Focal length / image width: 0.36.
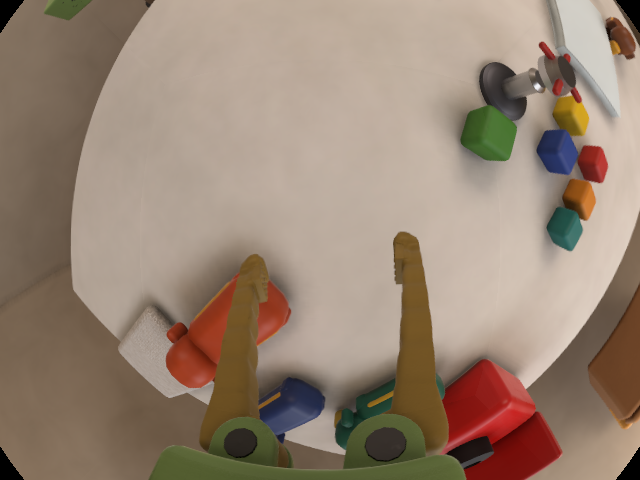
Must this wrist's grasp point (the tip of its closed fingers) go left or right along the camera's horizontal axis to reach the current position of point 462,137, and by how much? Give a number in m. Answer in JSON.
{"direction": "right", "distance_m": 0.148}

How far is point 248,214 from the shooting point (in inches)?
9.95

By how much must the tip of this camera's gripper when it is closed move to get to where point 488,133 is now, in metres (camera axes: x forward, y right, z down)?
(-0.010, 0.155, -0.116)

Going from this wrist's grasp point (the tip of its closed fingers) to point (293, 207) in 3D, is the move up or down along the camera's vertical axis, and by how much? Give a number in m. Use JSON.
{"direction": "up", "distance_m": 0.049}

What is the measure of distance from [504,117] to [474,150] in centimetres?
5.3

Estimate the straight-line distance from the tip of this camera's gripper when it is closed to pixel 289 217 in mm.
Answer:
96

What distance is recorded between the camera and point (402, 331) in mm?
75

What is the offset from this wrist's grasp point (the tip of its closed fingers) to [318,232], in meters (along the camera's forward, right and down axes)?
(0.081, -0.008, -0.022)

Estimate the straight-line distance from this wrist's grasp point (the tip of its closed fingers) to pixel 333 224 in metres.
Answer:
0.084

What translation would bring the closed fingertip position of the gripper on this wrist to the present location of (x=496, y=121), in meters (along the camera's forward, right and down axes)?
(-0.016, 0.167, -0.130)

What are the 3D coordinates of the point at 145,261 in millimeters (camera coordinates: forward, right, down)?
(285, -272, 34)

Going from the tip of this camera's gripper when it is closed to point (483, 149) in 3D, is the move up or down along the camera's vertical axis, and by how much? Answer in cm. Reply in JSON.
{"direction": "up", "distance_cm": 10.6}

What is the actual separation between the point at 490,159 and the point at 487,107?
0.198ft

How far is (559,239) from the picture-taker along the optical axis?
0.203m

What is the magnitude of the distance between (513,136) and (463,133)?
58mm

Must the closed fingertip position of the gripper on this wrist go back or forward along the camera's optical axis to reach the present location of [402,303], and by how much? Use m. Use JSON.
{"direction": "back", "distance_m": 0.080}

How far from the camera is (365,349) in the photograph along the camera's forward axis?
12.00 inches

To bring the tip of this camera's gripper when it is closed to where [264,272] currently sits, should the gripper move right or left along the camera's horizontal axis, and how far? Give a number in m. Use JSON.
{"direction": "left", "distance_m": 0.049}

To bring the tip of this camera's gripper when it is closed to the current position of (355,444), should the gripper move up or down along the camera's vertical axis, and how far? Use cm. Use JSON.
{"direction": "down", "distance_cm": 3.3}

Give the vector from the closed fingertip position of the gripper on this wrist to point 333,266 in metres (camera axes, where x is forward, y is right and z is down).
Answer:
(0.093, 0.009, 0.017)
